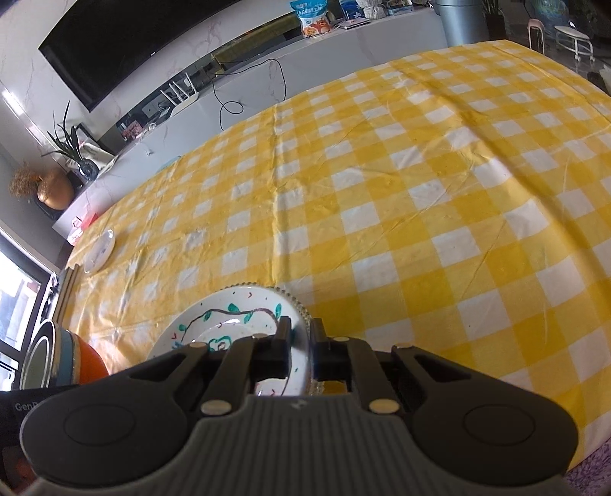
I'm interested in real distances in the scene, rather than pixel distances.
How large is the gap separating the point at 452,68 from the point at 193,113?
1.400 meters

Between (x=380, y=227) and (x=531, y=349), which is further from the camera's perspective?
(x=380, y=227)

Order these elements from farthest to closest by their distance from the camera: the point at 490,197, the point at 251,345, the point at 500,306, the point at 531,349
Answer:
the point at 490,197 → the point at 500,306 → the point at 531,349 → the point at 251,345

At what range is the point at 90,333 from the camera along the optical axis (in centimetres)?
32.9

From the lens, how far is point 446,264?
0.595ft

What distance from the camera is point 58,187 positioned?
1586 mm

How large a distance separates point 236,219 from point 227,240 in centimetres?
2.9

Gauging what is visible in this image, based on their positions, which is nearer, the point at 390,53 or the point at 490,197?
the point at 490,197

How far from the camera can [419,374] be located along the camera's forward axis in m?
0.069

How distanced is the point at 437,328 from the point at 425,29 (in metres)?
1.629

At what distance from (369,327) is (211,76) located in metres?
1.728

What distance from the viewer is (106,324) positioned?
32.1cm

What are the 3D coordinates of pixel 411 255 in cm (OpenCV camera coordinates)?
(8.0, -0.1, 19.8)

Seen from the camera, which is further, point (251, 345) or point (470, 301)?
point (470, 301)

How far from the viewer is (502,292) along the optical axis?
0.151m

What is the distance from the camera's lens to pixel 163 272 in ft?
1.053

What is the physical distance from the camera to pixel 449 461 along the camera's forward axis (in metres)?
0.037

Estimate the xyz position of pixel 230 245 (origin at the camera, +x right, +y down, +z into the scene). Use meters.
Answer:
(-0.074, -0.013, 0.293)

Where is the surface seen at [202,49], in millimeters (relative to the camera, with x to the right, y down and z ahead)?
(-566, -1207, 1262)

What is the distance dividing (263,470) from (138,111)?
2.069 meters

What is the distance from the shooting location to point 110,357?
0.919ft

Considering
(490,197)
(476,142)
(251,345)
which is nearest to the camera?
(251,345)

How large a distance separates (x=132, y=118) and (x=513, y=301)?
2115mm
